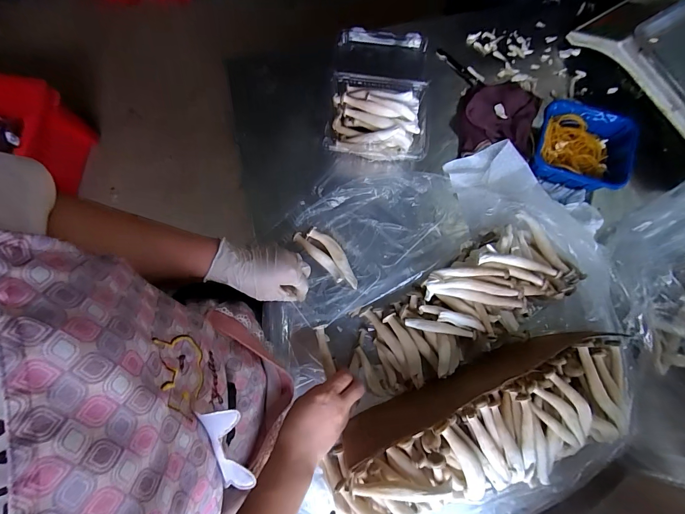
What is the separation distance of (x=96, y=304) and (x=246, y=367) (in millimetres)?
227

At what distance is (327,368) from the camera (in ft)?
1.563

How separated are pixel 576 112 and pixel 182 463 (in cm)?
68.4

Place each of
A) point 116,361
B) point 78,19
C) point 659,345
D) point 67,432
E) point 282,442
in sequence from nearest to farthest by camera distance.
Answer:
1. point 67,432
2. point 116,361
3. point 282,442
4. point 659,345
5. point 78,19

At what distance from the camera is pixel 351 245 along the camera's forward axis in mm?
545

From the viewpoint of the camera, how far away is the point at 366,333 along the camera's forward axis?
521 mm

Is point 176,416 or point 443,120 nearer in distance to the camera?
point 176,416

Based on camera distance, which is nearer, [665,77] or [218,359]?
[218,359]

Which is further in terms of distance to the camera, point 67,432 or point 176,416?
point 176,416

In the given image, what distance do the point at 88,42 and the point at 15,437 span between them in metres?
2.004

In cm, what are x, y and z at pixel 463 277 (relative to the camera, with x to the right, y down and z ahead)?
(16.9, 2.8, 47.8)

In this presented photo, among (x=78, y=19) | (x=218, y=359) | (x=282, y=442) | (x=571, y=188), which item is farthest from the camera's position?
(x=78, y=19)

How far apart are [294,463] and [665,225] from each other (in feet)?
2.037

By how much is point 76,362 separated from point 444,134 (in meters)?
0.576

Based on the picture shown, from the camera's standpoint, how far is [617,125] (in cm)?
53.7

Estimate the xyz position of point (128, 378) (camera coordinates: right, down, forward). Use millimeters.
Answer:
(-128, 73, 206)

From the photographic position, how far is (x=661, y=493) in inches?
16.83

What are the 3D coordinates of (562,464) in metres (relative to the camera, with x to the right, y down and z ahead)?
(0.287, 0.270, 0.448)

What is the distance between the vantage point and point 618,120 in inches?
20.97

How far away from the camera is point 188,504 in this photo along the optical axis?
226 millimetres

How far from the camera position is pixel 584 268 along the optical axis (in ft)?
1.644

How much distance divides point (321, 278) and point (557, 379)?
34.0cm

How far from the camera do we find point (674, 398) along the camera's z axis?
0.494 metres
